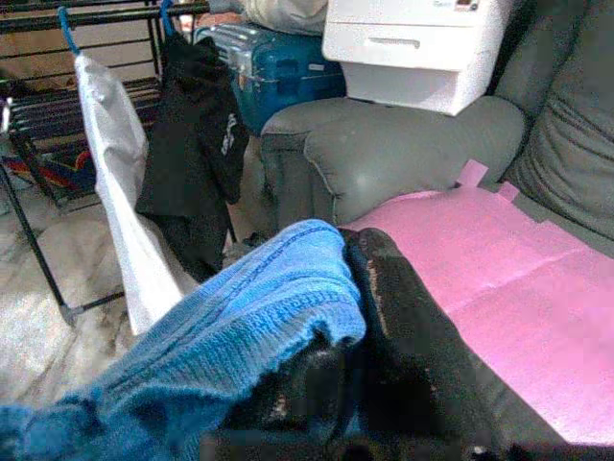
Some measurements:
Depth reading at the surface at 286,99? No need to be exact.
103 cm
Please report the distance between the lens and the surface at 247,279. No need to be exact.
8 cm
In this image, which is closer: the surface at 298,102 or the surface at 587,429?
The surface at 587,429
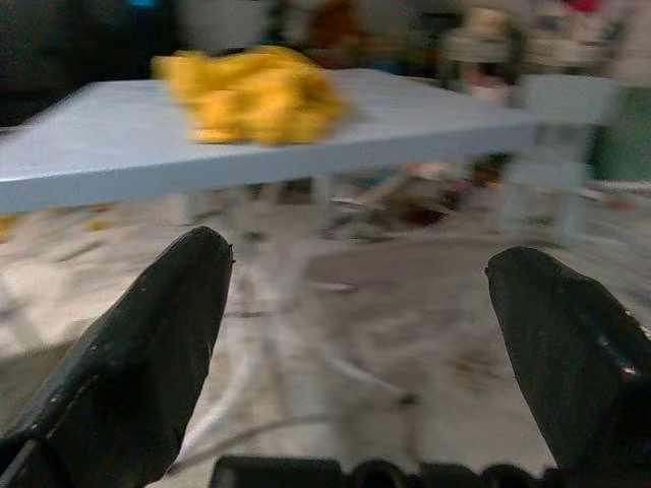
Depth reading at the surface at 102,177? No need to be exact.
45 cm
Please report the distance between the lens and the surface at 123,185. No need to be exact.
46 cm
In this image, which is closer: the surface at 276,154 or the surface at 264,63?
The surface at 276,154
